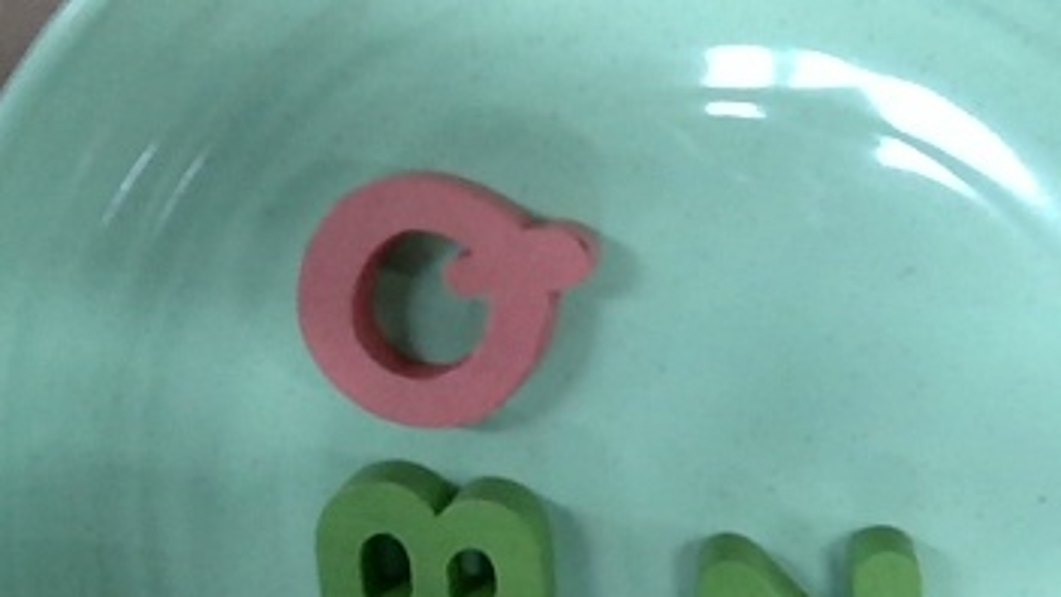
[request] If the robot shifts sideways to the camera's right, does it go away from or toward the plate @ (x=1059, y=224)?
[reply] Toward
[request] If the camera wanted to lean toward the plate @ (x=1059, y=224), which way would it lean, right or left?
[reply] Right
